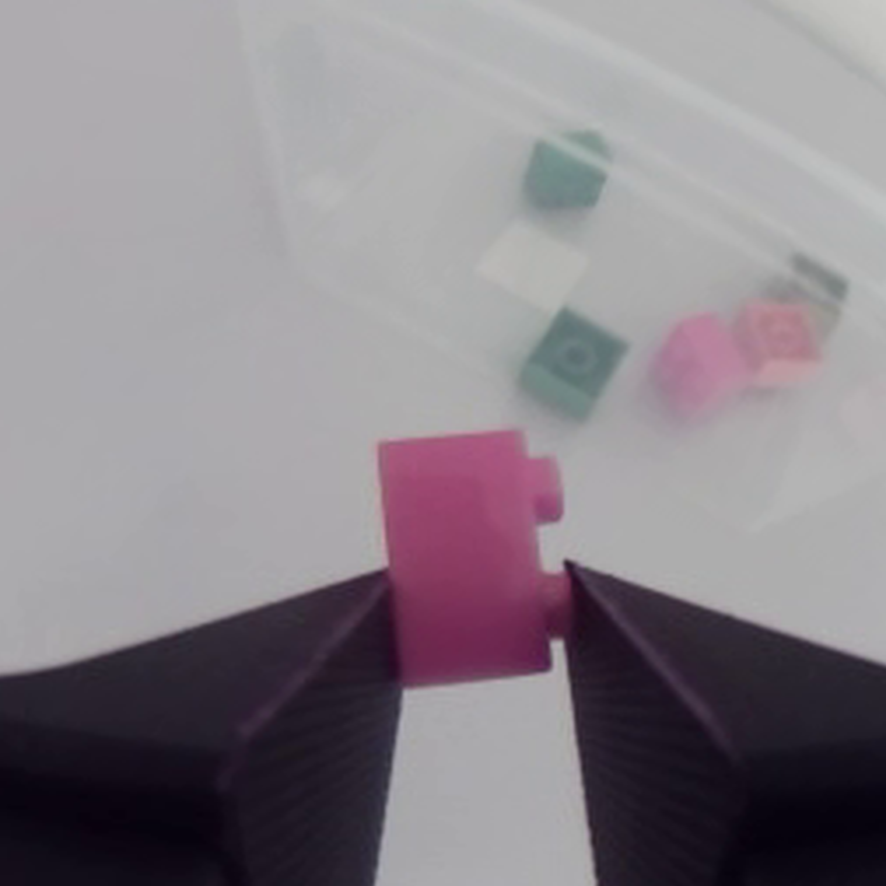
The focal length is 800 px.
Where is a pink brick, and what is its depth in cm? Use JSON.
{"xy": [471, 558], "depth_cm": 9.6}
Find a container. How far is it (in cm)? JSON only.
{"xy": [327, 138], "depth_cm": 23.9}
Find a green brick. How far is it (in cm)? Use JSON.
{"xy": [572, 173], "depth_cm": 19.8}
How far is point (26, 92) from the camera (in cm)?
36.0
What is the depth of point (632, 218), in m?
0.20
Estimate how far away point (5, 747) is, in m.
0.04
